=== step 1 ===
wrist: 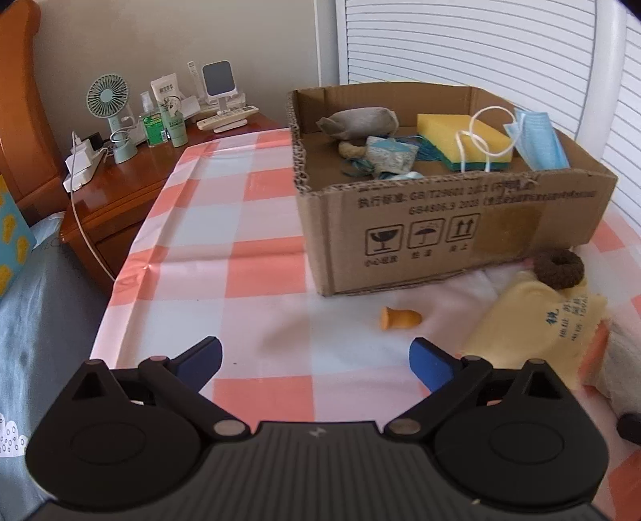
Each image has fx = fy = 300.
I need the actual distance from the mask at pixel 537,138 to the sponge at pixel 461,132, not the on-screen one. 3.1 inches
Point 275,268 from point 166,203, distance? 6.4 inches
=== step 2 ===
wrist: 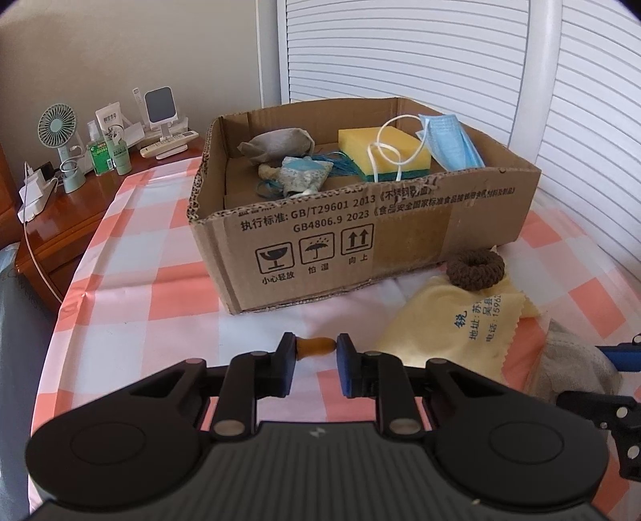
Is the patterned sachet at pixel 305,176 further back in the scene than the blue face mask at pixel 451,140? Yes
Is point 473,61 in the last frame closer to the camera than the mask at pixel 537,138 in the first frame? No
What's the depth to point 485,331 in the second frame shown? 5.7 inches
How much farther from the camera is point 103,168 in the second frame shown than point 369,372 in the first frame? 14.5 inches
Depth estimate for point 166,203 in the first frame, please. 11.0 inches
